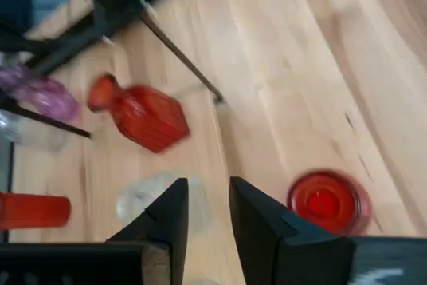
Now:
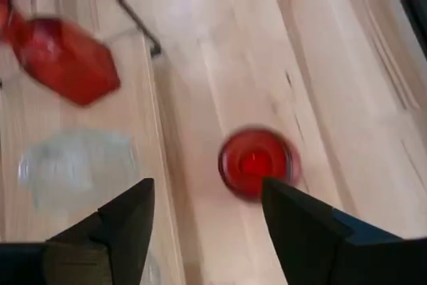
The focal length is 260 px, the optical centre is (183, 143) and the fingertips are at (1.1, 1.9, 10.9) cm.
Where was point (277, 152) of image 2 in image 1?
[344, 193]
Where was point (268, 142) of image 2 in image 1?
[334, 184]
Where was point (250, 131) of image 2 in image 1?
[315, 172]
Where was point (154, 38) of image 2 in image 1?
[216, 91]
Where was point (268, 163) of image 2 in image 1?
[336, 203]
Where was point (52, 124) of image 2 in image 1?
[133, 168]
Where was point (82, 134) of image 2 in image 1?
[157, 177]
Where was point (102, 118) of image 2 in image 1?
[174, 162]
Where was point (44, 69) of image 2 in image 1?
[131, 126]
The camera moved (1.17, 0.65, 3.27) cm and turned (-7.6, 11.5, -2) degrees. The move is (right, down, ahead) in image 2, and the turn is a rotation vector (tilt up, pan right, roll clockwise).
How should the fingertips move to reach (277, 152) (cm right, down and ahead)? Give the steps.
Same point in image 1: (344, 193)
Lens distortion: small
Without the rotation = (344, 193) rotated by (7.6, -11.5, 2) degrees = (276, 159)
Parallax in y = 159 - 152 = 7 px, too small to triangulate
Depth by eye ~ 15.3 cm
Right of the camera = (x - centre x) * depth / focal length = (277 - 183) * 15.3 / 260 = 5.5 cm
Down from the camera = (y - centre y) * depth / focal length = (152 - 143) * 15.3 / 260 = 0.5 cm
From the fingertips = (right, down, depth) - fingertips = (5.5, 0.5, 15.3) - (1.1, 1.9, 10.9) = (4.4, -1.4, 4.4) cm
Between the fingers? no
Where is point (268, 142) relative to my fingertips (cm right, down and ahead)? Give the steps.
Same point in image 1: (334, 184)
Lens distortion: small
Without the rotation = (334, 184) rotated by (7.6, -11.5, 2) degrees = (269, 151)
Parallax in y = 151 - 142 = 9 px, too small to triangulate
Depth by eye ~ 15.5 cm
Right of the camera = (x - centre x) * depth / focal length = (268 - 183) * 15.5 / 260 = 5.1 cm
Down from the camera = (y - centre y) * depth / focal length = (142 - 143) * 15.5 / 260 = -0.1 cm
From the fingertips = (right, down, depth) - fingertips = (5.1, -0.1, 15.5) - (1.1, 1.9, 10.9) = (4.0, -2.0, 4.6) cm
Between the fingers? no
